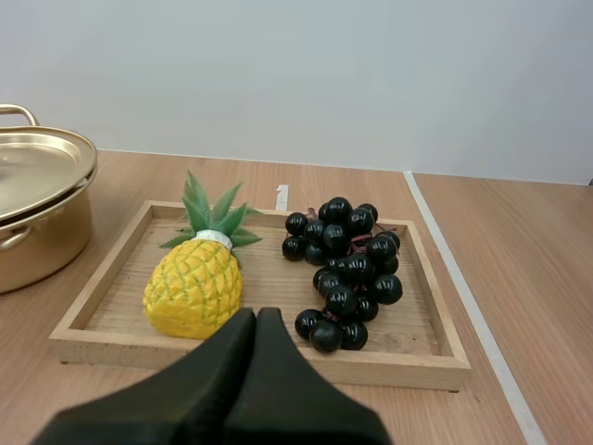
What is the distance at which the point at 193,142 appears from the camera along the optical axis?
1.531 ft

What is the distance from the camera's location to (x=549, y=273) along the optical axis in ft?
1.10

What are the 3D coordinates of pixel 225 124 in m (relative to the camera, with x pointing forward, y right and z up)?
(0.452, -0.095, 0.127)

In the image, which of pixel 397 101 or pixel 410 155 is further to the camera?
pixel 410 155

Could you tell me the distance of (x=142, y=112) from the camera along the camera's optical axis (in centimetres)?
44.4

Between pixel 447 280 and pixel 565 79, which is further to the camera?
pixel 565 79

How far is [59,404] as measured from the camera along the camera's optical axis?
8.23 inches

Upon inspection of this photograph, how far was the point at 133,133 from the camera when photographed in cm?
46.0

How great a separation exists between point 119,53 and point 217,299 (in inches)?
13.56

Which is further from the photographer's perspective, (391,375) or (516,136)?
(516,136)

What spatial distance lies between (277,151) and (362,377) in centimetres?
32.0

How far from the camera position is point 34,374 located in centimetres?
22.3

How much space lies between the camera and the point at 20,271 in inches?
10.34

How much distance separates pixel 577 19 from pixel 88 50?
0.53 metres

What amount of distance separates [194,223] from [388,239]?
0.462ft

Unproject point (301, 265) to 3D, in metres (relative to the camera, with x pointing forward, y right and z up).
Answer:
(0.308, 0.001, -0.034)

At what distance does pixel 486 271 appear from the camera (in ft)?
1.09

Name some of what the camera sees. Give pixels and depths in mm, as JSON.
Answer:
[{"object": "yellow plastic pineapple", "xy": [193, 288], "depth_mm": 207}, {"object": "shallow rectangular wooden tray", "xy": [399, 370], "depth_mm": 222}]
